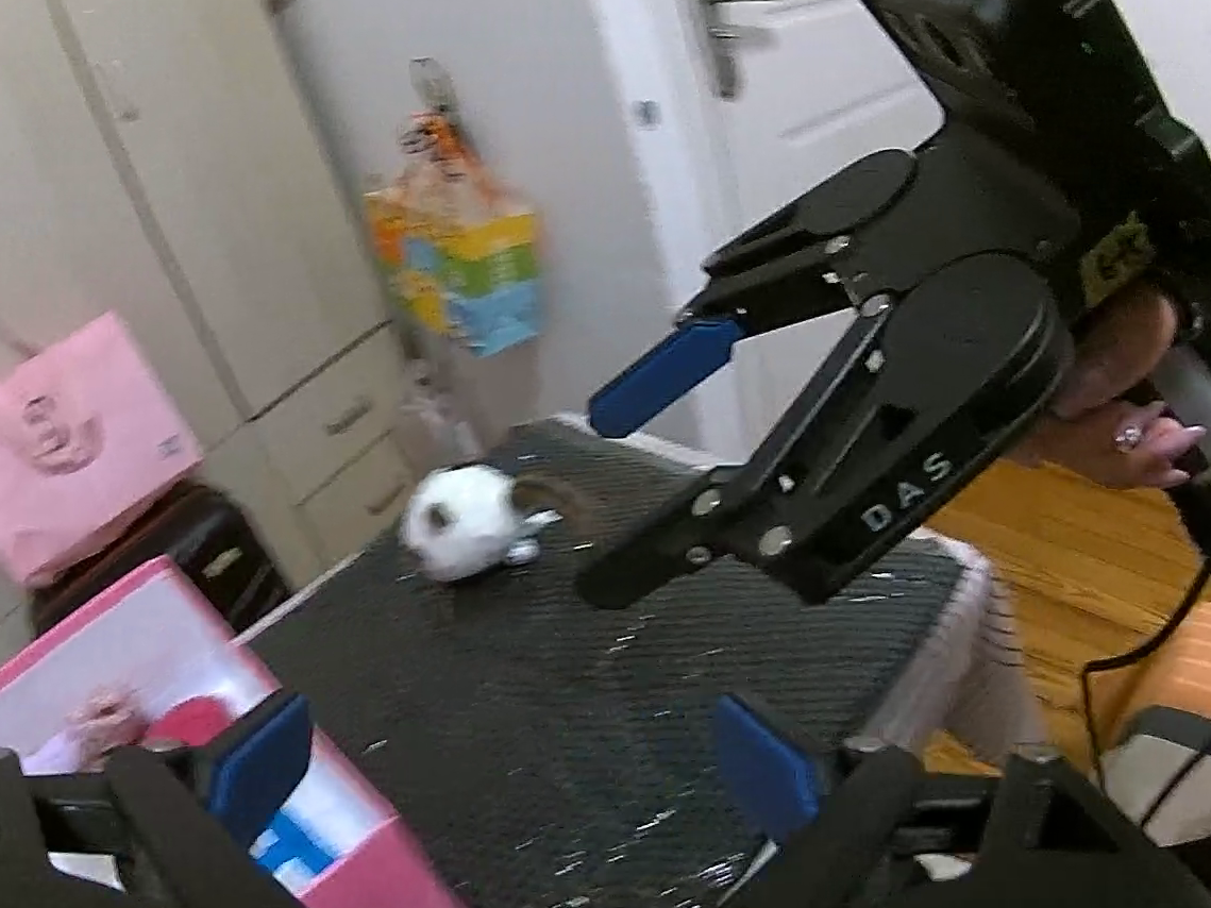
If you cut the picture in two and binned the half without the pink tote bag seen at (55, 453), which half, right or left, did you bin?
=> right
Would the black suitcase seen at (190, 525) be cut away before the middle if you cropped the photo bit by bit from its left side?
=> yes
